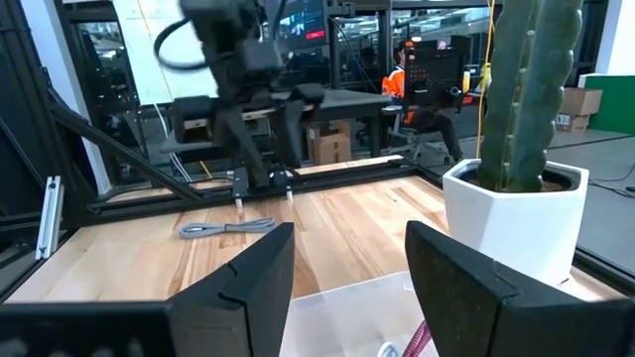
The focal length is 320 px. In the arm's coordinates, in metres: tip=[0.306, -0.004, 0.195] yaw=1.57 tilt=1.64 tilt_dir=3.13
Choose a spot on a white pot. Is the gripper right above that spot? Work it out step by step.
White pot: at (519, 227)
Going straight down, the gripper lands: below the picture
Offset right in the picture ≈ 0.174 m
Offset up in the picture ≈ 0.187 m
Picture right, in the arm's axes = (cos(yaw), sin(yaw)) = (cos(1.57), sin(1.57)) = (0.001, 1.000)
Picture up, in the arm's axes = (-sin(yaw), cos(yaw)) = (-1.000, 0.001)
Move = offset right × picture right + offset up × picture up = 0.174 × (0.001, 1.000) + 0.187 × (-1.000, 0.001) = (-0.187, 0.174) m
Target = tip + move = (0.306, -0.004) + (-0.187, 0.174) = (0.119, 0.170) m
Length of the move = √((-0.187)² + 0.174²) = 0.255 m
Lined up (within 0.02 m)? 0.255 ≥ 0.02, so no
